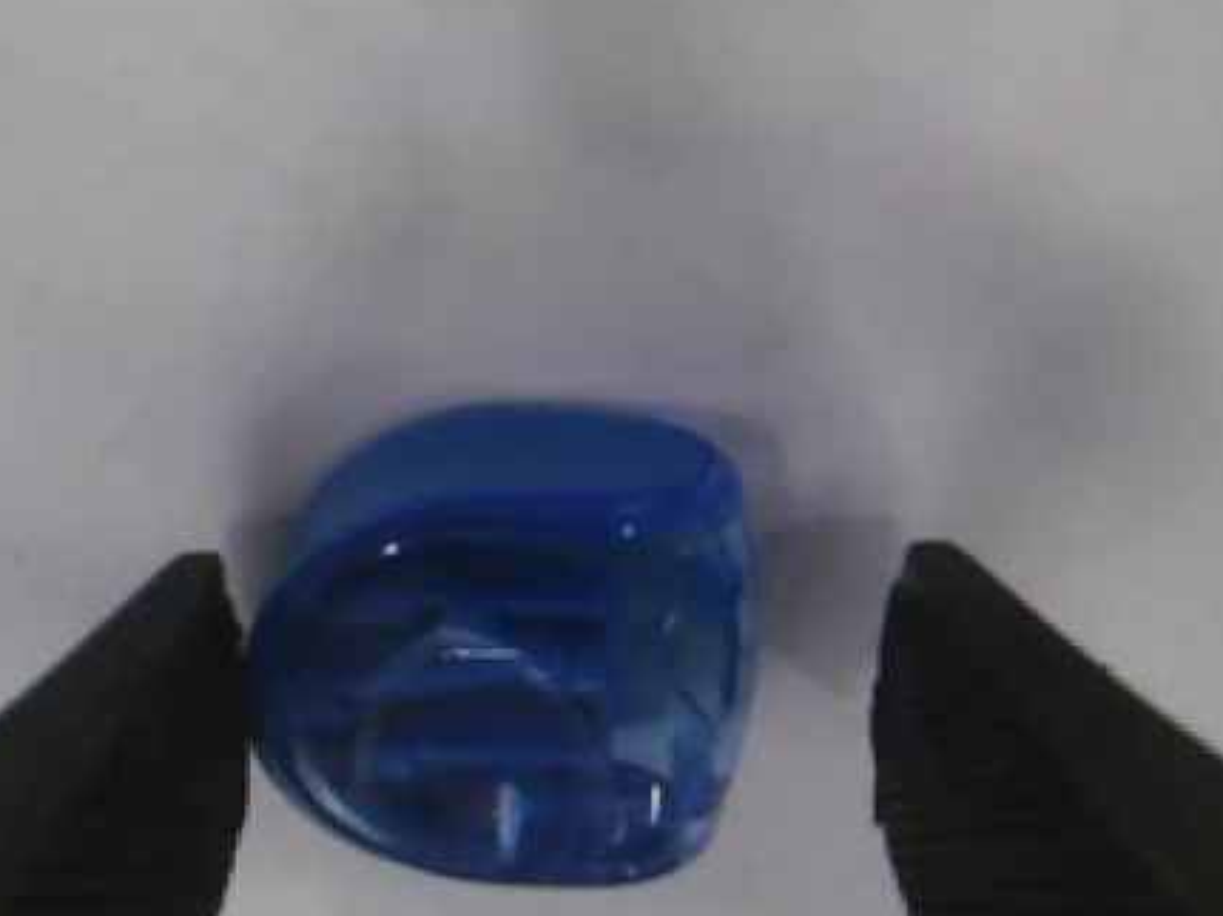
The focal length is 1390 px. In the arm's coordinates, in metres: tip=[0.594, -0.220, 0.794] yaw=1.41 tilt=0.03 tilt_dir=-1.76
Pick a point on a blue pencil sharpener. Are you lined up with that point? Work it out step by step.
Blue pencil sharpener: at (507, 644)
Where the gripper would land: (552, 587)
Error right in the picture ≈ -0.003 m
Error up in the picture ≈ 0.004 m
Picture right, in the arm's axes = (cos(yaw), sin(yaw)) = (cos(1.41), sin(1.41)) = (0.160, 0.987)
Picture up, in the arm's axes = (-sin(yaw), cos(yaw)) = (-0.987, 0.160)
Move = error right · picture right + error up · picture up = -0.003 · (0.160, 0.987) + 0.004 · (-0.987, 0.160) = (-0.004, -0.002) m
Goal = tip + move = (0.594, -0.220) + (-0.004, -0.002) = (0.590, -0.222) m
Distance to move = √((-0.004)² + (-0.002)²) = 0.004 m
Lined up (within 0.02 m)? 0.004 < 0.02, so yes
